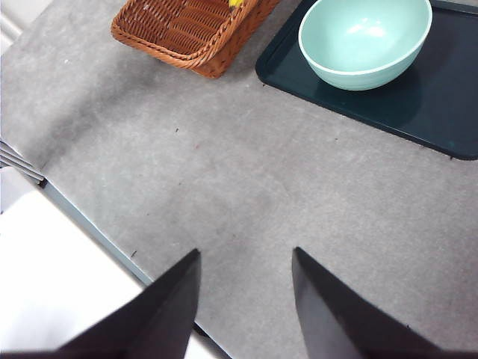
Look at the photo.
For the fingertips to be even with the basket @ (190, 31), the arm must advance 42.3cm.
For the fingertips to be even with the tray @ (441, 112), the arm must advance 21.2cm.
For the fingertips to be even with the bowl @ (365, 41), the arm must advance 29.8cm.
Measured left/right from the fingertips, the tray @ (441, 112) sits 18.2cm right.
